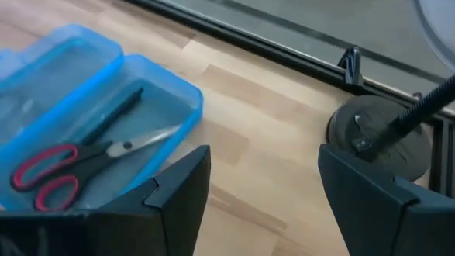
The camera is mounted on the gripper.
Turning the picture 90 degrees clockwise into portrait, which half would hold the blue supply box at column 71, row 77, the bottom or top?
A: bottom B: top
B
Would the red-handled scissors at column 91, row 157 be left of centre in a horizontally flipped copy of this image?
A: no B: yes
A
